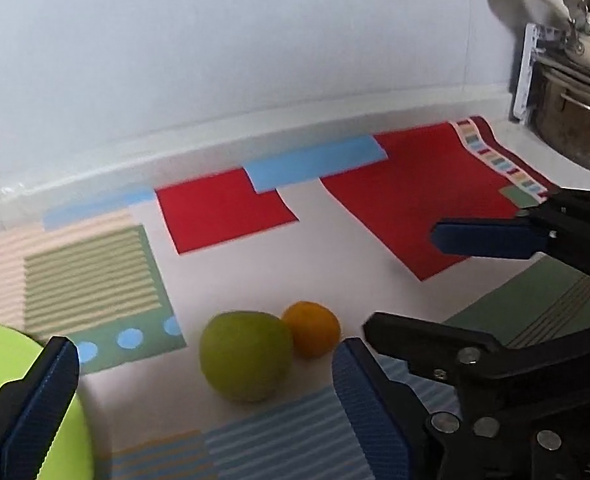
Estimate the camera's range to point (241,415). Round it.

Approximately 20 cm.

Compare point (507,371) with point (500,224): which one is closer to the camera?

Point (507,371).

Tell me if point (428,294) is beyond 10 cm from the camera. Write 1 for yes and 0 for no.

1

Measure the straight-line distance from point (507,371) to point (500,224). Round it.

Approximately 9 cm.

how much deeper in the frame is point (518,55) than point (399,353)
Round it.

Approximately 41 cm.

